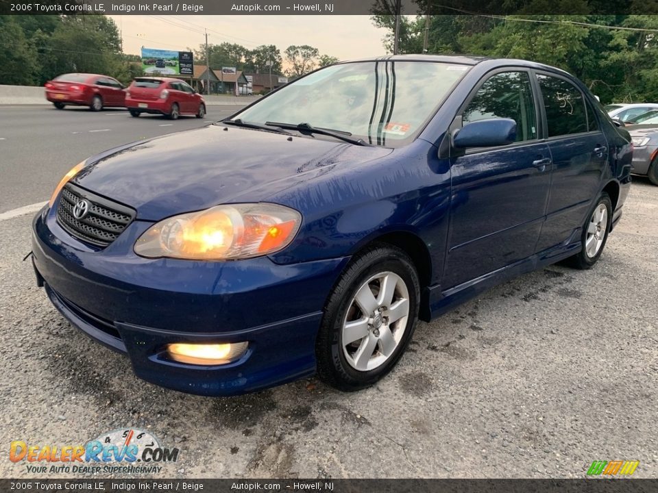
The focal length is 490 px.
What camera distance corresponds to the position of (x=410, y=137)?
99.7 inches

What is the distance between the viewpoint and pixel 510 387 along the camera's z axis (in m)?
2.52

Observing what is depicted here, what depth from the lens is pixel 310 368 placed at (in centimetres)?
211

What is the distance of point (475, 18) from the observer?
45781 millimetres

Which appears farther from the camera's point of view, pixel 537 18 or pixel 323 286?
pixel 537 18

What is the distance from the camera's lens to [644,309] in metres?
3.59

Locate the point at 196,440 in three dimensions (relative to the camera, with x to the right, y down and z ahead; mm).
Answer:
(-541, 793, 2012)

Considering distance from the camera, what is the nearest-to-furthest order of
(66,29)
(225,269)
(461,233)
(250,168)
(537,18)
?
1. (225,269)
2. (250,168)
3. (461,233)
4. (537,18)
5. (66,29)

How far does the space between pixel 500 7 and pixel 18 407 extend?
136 ft

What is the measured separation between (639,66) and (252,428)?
3250 centimetres

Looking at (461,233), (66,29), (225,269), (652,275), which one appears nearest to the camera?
(225,269)

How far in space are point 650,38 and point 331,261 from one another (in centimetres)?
3183

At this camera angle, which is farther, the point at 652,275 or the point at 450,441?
the point at 652,275

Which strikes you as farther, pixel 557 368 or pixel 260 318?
pixel 557 368

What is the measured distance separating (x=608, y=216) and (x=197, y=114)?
17.6 meters

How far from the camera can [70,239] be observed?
215 centimetres

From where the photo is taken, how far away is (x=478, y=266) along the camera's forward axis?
2930 millimetres

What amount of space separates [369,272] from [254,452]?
0.89 m

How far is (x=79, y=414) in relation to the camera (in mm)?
2098

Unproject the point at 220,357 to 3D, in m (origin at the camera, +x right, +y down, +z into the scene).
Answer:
(-0.42, 0.42, 1.89)

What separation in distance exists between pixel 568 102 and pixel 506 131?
1.64 meters

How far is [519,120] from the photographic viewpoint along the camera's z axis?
3.17 metres

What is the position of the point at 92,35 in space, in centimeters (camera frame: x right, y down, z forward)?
(-2514, -2237, 5231)
